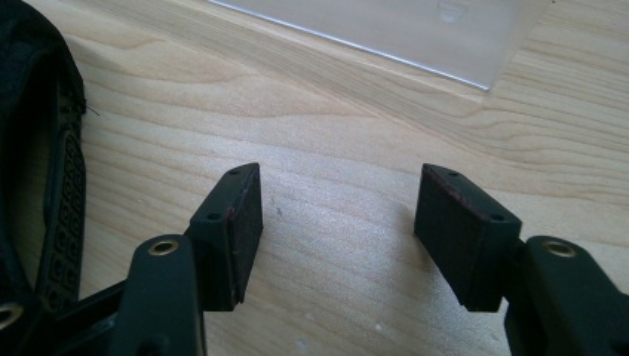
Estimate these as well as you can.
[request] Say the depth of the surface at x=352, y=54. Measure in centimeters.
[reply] Close to 15.0 cm.
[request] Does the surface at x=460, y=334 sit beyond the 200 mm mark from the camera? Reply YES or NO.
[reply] NO
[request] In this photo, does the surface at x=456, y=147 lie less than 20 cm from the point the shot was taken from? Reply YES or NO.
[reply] YES
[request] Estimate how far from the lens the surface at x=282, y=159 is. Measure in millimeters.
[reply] Close to 122 mm.
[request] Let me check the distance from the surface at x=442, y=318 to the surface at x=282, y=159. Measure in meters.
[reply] 0.075 m
